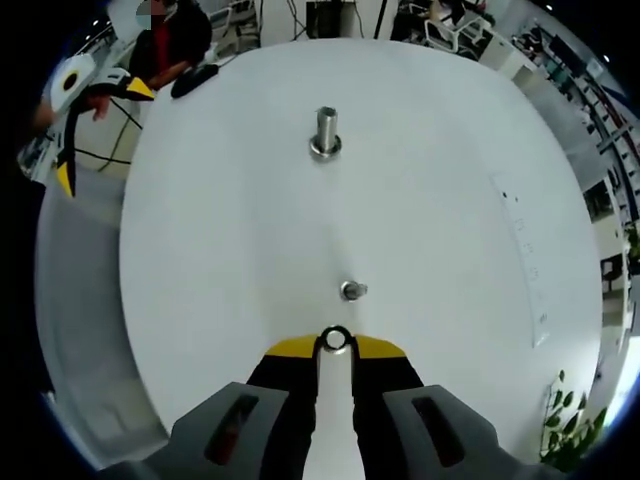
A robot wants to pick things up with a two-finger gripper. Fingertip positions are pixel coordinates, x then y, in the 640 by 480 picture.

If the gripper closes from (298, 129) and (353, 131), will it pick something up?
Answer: Yes

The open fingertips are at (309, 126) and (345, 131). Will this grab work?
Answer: Yes

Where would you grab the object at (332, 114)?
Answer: [[306, 132], [345, 134]]

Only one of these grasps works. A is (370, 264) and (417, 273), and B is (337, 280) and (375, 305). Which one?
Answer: B

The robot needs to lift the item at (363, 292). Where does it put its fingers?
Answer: [[342, 286], [371, 299]]

